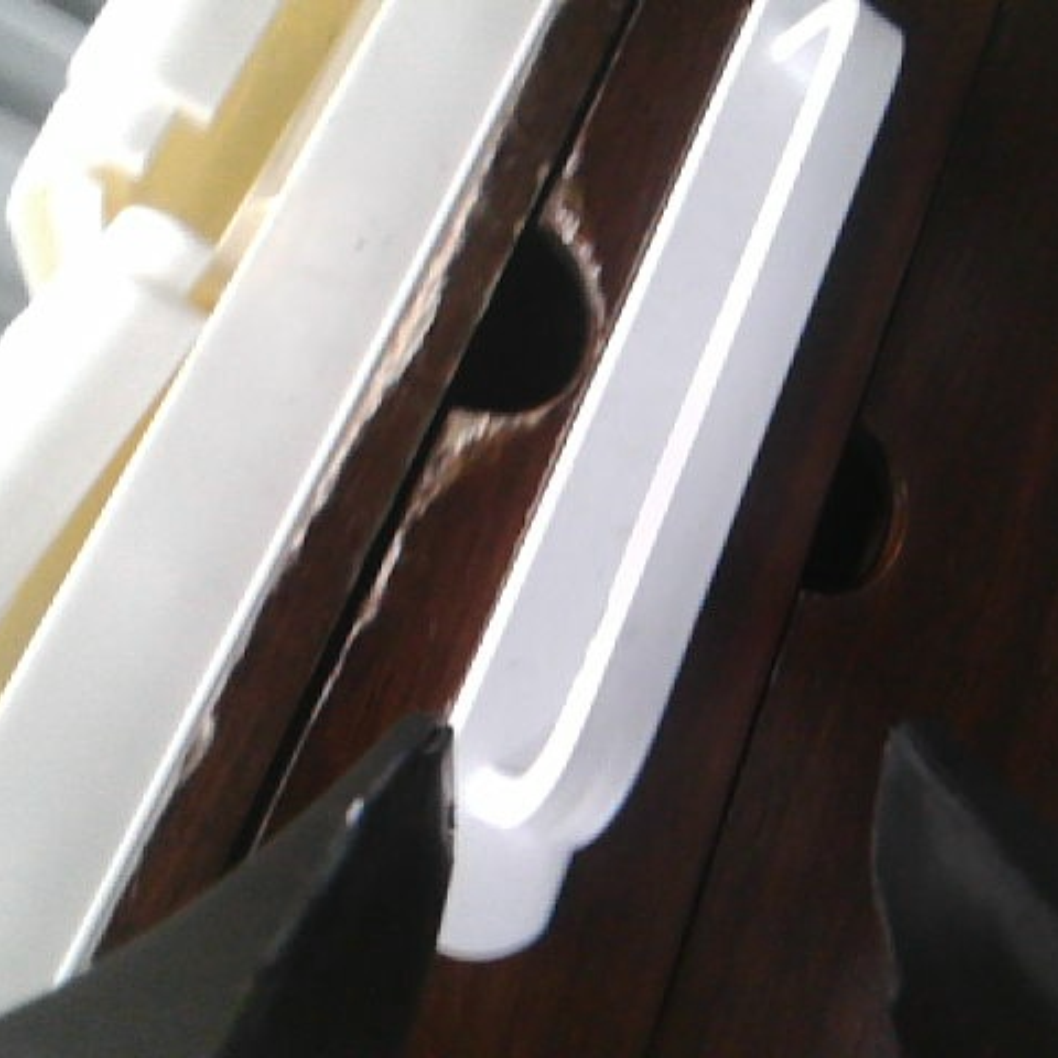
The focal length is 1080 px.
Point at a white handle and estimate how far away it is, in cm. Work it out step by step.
Location: (591, 583)
Opposite edges: (566, 440), (735, 510)
Size in the image = √((735 − 566)² + (510 − 440)²) = 183 px
True size ≈ 3.1 cm
Depth = focal length × true size / size in the image = 1080 × 3.1 / 183 = 18.3 cm
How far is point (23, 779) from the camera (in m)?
0.160
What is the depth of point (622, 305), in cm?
21.0
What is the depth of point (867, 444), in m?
0.228
